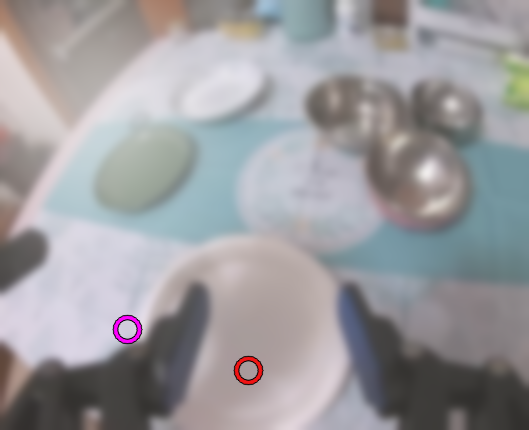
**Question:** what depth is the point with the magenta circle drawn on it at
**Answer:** 0.330 m

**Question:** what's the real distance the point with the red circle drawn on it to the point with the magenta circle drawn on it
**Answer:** 0.156 m

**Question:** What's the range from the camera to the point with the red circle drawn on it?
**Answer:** 0.284 m

